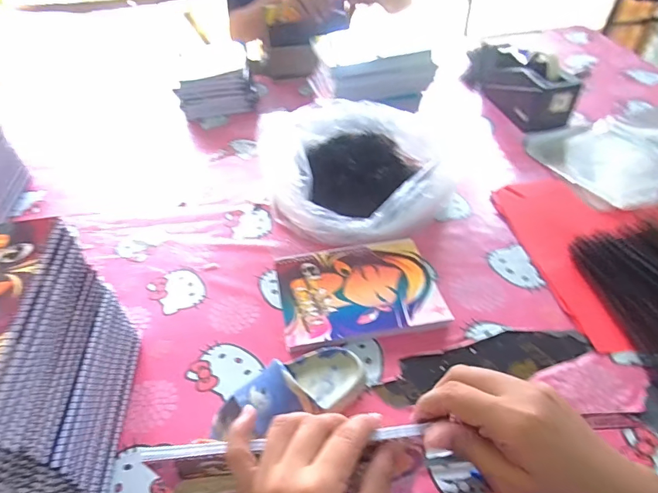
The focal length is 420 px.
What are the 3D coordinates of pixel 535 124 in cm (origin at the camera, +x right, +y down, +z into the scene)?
(38.9, -22.9, 86.3)

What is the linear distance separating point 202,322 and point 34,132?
987 millimetres

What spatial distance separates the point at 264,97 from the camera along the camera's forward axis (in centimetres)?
103.2

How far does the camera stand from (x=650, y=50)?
2087mm

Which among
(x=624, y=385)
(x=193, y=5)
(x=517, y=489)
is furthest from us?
(x=193, y=5)

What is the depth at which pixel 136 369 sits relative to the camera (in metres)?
0.481

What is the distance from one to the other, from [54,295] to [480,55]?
3.417 ft

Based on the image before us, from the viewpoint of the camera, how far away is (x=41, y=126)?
3.866ft

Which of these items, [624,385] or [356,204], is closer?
[624,385]

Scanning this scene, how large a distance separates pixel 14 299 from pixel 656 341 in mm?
626

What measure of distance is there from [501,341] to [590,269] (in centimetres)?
16.9

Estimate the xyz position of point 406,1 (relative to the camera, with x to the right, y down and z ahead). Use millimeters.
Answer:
(218, -712, 1305)

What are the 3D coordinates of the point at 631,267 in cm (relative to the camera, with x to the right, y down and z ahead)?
(37.6, 2.9, 57.0)

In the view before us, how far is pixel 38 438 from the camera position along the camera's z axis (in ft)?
0.969

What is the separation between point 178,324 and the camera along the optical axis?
1.747 ft

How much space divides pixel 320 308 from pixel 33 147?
3.180 feet

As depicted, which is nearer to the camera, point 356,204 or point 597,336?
point 597,336

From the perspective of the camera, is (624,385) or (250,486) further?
(624,385)

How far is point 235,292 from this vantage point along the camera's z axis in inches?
22.66

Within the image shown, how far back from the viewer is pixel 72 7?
1.658m

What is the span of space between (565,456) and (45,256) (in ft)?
1.301

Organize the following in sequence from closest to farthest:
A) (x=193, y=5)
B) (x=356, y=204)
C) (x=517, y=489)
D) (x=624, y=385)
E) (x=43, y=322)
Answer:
(x=517, y=489), (x=43, y=322), (x=624, y=385), (x=356, y=204), (x=193, y=5)

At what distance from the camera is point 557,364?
489 mm
